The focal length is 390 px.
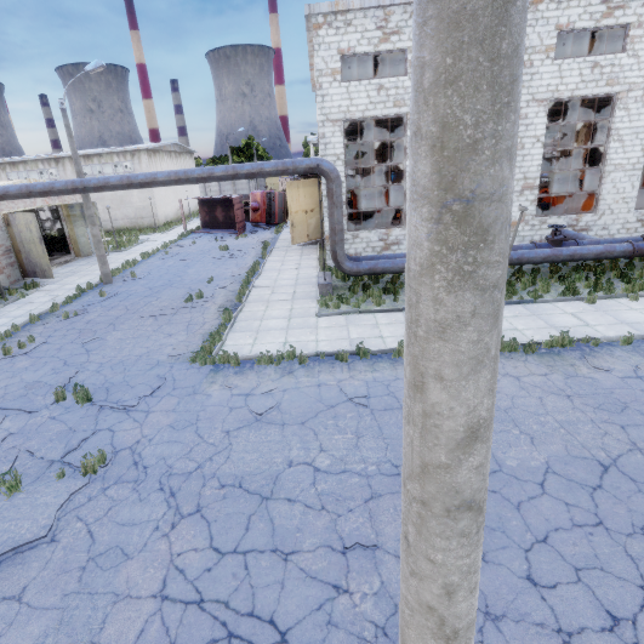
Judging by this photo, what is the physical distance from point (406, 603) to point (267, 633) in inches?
135

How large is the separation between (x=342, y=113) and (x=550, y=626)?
59.3 ft

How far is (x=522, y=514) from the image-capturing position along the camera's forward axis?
6133mm

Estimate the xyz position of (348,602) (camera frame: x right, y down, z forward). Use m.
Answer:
(0.31, 3.48, 5.05)

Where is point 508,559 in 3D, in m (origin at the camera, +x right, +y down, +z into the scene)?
(2.46, 3.15, 5.50)

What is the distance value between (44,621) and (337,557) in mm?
3844

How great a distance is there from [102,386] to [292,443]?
5914 mm

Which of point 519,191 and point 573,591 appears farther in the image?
point 519,191

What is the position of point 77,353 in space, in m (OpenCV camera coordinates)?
(-8.02, 1.01, 12.24)

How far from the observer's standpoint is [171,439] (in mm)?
8057

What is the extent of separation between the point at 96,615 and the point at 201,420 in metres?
3.99

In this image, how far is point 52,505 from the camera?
650 cm

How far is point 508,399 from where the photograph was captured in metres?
8.80

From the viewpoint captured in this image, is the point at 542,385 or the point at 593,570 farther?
the point at 542,385

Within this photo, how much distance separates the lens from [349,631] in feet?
15.6

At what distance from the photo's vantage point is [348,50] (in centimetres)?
1632

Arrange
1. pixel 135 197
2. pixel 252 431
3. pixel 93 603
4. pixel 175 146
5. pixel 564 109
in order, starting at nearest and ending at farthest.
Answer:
pixel 93 603, pixel 252 431, pixel 564 109, pixel 135 197, pixel 175 146

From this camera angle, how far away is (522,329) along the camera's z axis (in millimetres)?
12037

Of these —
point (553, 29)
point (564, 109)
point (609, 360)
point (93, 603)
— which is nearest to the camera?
point (93, 603)

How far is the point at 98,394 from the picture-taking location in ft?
32.0

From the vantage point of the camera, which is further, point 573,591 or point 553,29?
point 553,29

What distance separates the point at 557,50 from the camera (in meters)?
28.1

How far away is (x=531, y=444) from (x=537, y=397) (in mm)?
1699
